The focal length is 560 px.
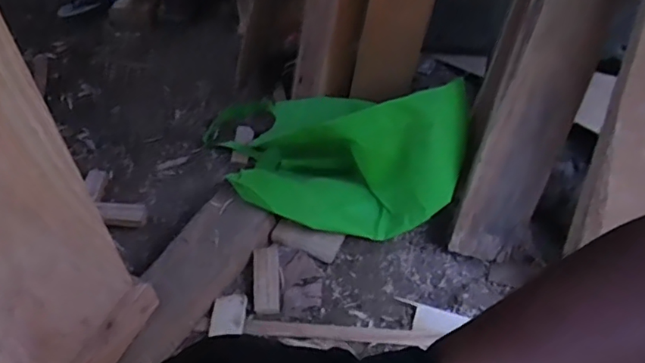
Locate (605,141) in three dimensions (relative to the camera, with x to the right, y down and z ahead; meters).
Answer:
(0.385, -0.055, 0.768)

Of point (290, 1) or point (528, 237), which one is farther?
point (290, 1)

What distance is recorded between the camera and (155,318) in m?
0.902

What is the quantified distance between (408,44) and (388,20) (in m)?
0.060

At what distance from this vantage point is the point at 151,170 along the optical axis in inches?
46.44

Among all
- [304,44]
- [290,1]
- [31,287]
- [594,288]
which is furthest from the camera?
[290,1]

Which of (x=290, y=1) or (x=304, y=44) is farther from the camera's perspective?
(x=290, y=1)

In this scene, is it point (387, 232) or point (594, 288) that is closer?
point (594, 288)

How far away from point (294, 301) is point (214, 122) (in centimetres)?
51.8

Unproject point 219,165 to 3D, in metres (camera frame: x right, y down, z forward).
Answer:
(-0.221, -0.035, 1.203)

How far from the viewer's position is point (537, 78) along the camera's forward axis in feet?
3.076

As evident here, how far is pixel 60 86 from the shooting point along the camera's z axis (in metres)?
1.378

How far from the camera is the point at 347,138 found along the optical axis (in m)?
1.022

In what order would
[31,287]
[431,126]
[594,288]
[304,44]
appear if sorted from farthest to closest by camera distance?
[304,44] > [431,126] > [31,287] > [594,288]

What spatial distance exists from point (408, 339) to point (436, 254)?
7.24 inches

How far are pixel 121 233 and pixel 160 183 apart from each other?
0.146 metres

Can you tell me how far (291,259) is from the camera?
101.1 cm

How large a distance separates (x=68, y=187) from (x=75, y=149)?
624 mm

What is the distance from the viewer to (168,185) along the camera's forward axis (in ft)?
3.773

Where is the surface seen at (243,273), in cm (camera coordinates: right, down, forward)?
(-13.9, 16.1, 98.8)

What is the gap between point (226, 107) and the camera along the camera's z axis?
132.0cm

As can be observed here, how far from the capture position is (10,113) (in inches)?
21.26

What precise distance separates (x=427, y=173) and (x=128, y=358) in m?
0.563
